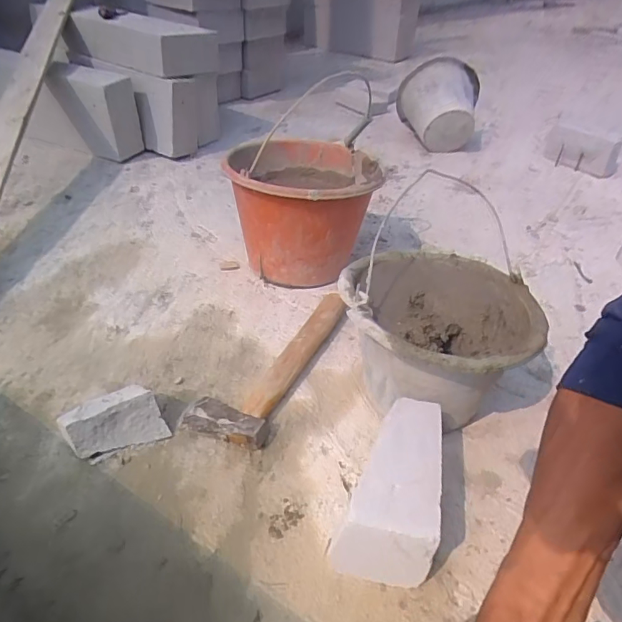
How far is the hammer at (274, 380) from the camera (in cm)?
72.0
